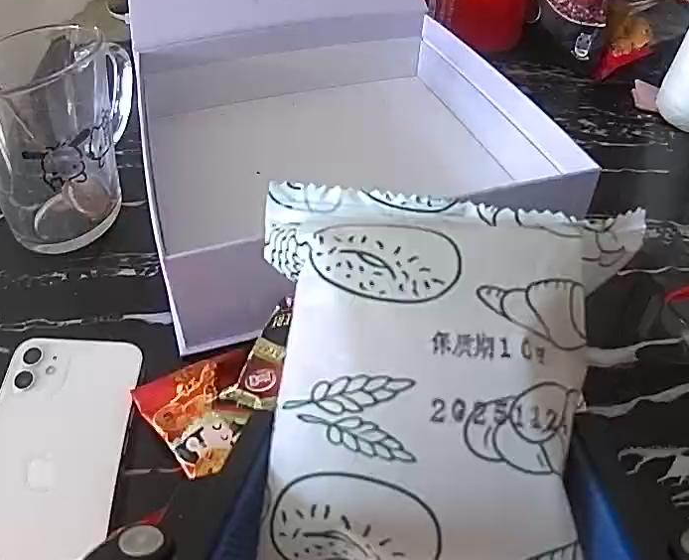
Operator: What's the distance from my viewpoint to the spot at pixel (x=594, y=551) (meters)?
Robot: 0.082 meters
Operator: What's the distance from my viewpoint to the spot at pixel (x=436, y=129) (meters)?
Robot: 0.414 meters
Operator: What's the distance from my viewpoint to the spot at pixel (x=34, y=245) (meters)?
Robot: 0.319 meters
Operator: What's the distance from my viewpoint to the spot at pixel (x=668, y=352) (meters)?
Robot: 0.279 meters
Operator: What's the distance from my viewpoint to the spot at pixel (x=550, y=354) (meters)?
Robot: 0.098 meters
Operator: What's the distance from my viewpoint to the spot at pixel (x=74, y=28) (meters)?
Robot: 0.299 meters
